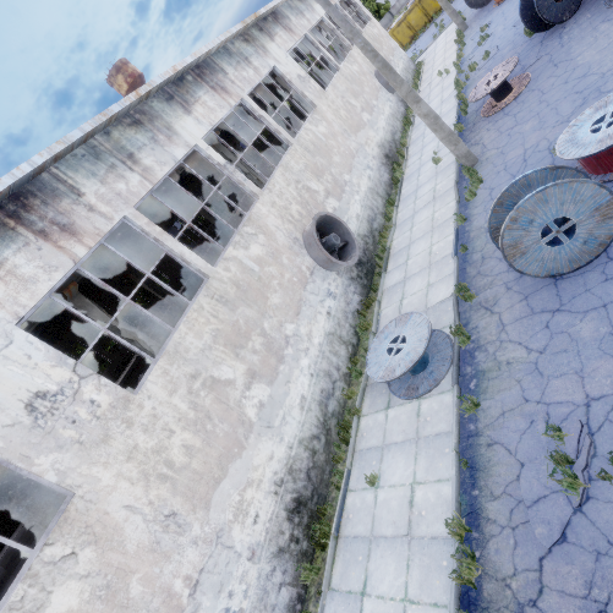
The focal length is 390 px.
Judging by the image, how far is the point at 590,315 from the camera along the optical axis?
7510 millimetres

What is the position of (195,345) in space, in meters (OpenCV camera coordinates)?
(-2.72, 0.94, 9.39)

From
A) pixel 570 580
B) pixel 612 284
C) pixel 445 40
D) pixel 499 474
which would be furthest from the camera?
pixel 445 40

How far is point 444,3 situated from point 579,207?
27.4 meters

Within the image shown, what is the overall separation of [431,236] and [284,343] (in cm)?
665

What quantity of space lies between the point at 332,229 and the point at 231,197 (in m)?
27.0

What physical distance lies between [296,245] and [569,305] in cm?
798

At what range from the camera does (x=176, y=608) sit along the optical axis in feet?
23.1

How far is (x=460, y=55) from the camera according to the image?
24.3 metres

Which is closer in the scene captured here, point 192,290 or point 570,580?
point 570,580

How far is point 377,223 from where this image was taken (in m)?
17.5

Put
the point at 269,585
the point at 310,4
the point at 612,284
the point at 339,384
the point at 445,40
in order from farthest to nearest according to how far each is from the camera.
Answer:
the point at 445,40 > the point at 310,4 > the point at 339,384 > the point at 269,585 > the point at 612,284

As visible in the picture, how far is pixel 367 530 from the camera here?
333 inches

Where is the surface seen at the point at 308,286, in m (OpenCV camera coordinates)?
(0.05, -0.65, 12.87)

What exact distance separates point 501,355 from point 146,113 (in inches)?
459

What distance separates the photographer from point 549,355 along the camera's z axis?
765 centimetres

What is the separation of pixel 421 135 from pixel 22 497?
28.6m

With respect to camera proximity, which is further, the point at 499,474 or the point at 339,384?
the point at 339,384

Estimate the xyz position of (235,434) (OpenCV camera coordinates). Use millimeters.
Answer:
(-1677, 2987, 9120)

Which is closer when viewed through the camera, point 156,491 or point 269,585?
point 156,491

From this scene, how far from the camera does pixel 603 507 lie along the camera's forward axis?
565 centimetres

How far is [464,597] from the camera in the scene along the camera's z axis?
20.6ft

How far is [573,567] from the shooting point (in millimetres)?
5510
